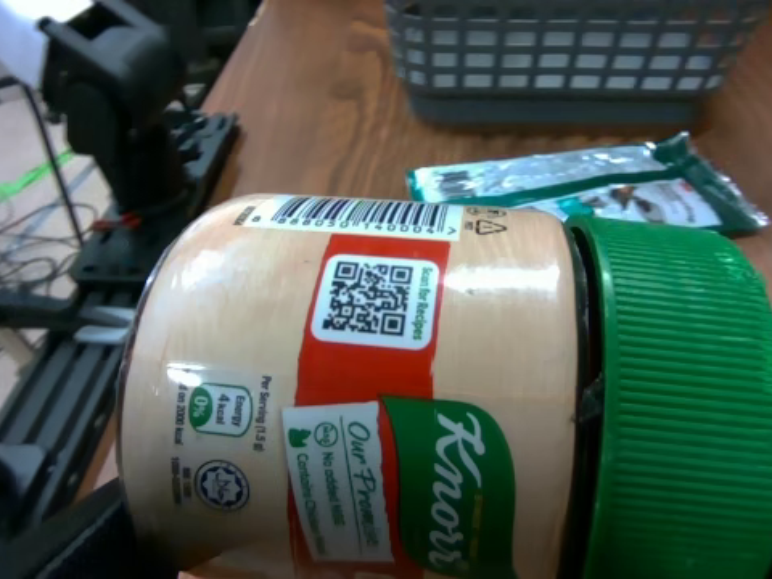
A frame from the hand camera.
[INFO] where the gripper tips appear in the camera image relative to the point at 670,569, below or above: above
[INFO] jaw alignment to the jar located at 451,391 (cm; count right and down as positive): 0, -3
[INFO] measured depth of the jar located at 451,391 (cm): 6
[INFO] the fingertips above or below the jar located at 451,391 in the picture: below
